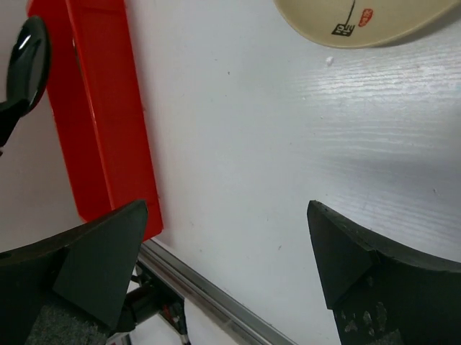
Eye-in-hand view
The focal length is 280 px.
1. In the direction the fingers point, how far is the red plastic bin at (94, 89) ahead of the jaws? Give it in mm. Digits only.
239
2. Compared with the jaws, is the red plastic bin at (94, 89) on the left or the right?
left
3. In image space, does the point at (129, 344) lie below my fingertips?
yes
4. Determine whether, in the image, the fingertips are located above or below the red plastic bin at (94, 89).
below
